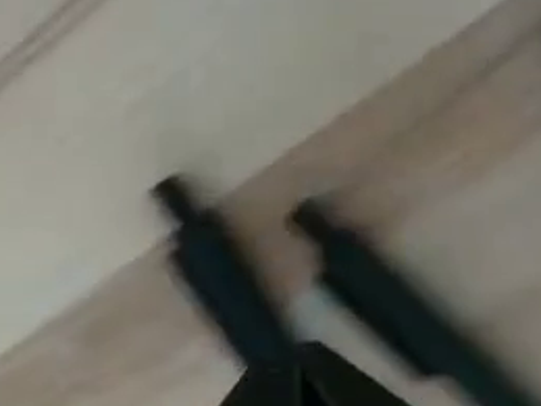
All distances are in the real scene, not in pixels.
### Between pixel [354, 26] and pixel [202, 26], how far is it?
0.027 metres

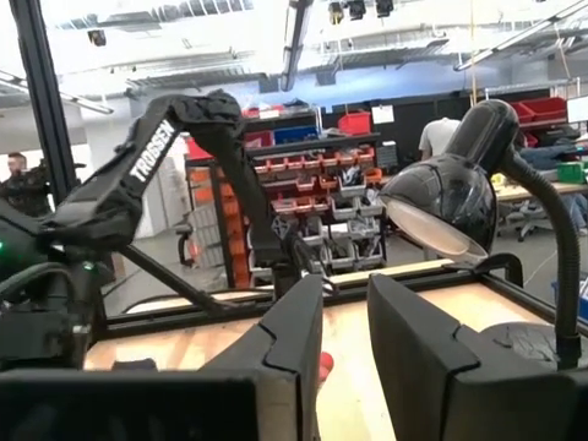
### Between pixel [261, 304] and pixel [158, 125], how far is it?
0.385 metres

